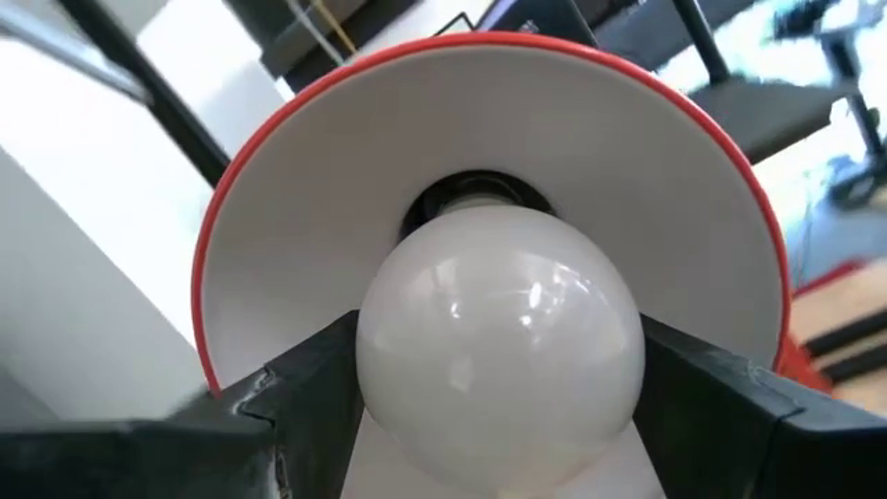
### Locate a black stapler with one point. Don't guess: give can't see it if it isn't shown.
can't see it

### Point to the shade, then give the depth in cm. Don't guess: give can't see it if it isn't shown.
277,180, 11.1 cm

